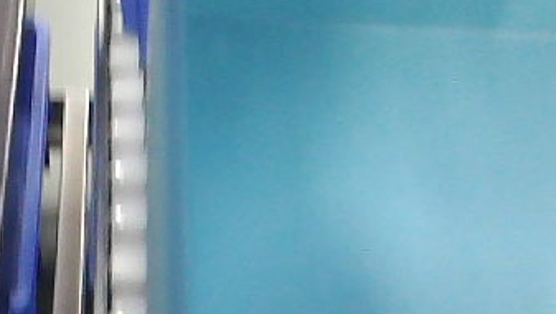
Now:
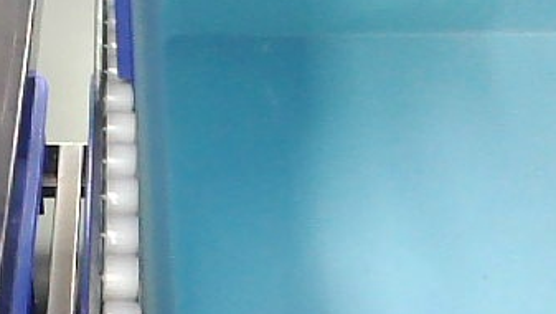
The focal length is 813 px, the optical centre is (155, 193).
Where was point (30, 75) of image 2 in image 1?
[28, 28]
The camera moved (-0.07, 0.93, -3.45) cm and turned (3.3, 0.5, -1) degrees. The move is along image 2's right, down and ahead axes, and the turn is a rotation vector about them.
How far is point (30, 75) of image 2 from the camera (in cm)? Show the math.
In image 1: (28, 28)
Lens distortion: small
Corrected for the turn = (28, 28) rotated by (-3.3, -0.5, 1) degrees = (24, 74)
Parallax in x = 24 − 30 = -6 px, too small to triangulate
Depth by eye ≈ 65.7 cm
